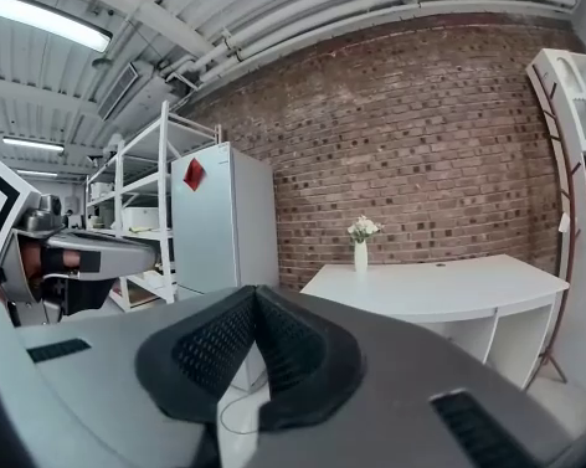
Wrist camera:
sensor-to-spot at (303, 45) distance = 111.9 cm
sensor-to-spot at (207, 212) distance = 92.7 cm
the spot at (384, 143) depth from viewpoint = 109.6 cm
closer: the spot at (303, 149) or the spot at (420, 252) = the spot at (420, 252)
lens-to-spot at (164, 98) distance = 148.9 cm
